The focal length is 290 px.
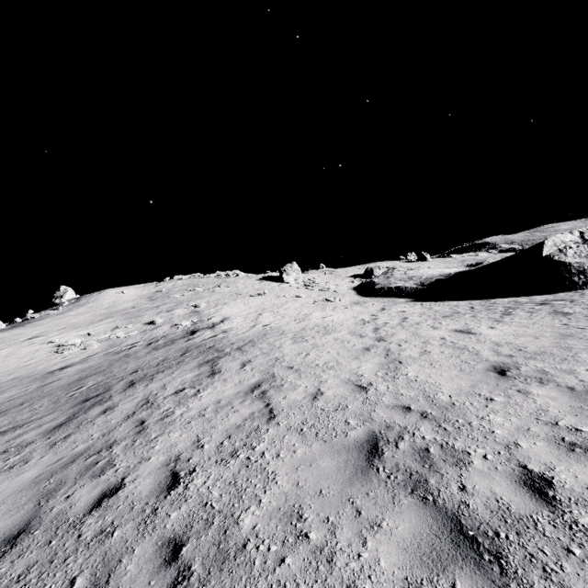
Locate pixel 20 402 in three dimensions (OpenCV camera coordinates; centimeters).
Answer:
(-983, 391, 1057)

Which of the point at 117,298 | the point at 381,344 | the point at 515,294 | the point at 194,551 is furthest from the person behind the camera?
the point at 117,298

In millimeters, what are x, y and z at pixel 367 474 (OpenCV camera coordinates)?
(987, 2408, 3922)

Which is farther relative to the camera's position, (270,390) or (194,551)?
(270,390)

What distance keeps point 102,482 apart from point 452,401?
6.29 metres

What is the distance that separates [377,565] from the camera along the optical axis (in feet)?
8.89

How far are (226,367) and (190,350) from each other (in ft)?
15.1

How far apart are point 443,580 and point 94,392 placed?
11.1m

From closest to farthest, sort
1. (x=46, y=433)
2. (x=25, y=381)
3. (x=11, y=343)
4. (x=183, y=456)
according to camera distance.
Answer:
1. (x=183, y=456)
2. (x=46, y=433)
3. (x=25, y=381)
4. (x=11, y=343)

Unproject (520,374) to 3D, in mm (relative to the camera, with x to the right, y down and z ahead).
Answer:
(4836, 1716, 6277)

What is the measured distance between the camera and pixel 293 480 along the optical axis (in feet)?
13.5

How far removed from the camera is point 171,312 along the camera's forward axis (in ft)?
92.2

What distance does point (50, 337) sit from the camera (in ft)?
73.2

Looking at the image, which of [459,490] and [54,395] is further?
[54,395]

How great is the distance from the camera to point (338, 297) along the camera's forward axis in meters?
31.5

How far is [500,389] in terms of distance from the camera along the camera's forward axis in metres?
5.70

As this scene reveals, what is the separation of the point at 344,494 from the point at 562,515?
2148 mm

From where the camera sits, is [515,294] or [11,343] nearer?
[11,343]

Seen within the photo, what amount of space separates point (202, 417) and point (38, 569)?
10.8 ft

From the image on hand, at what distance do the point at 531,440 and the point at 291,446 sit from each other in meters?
3.44

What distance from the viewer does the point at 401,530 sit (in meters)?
3.01

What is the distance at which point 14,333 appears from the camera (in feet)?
83.4

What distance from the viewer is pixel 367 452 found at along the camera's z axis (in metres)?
4.39
